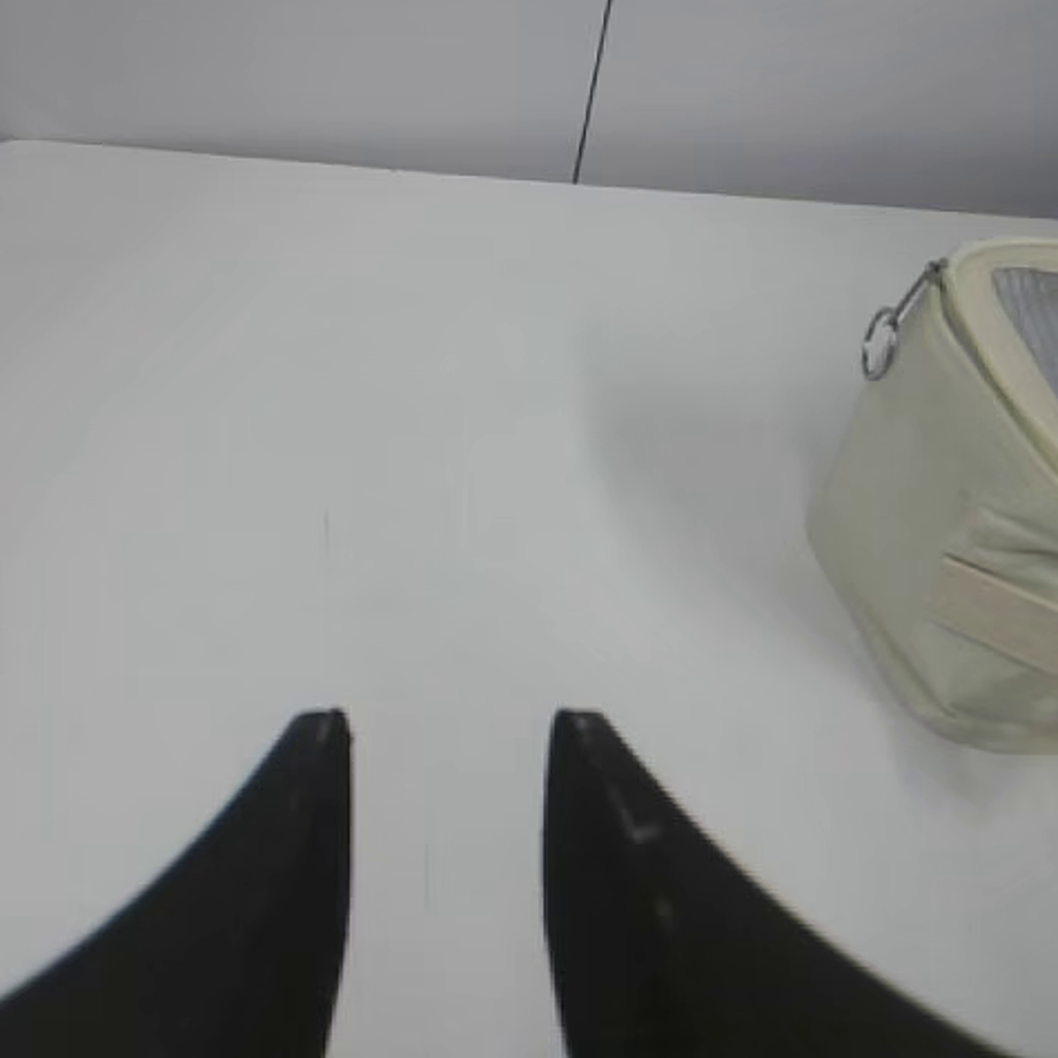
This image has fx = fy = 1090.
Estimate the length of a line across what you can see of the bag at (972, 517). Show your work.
Physical span: about 16.9 cm
Endpoints: (972, 246), (972, 747)
Apparent span = 747 - 246 = 501 px
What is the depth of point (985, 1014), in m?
0.32
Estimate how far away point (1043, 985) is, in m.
0.32
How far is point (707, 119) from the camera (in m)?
0.62
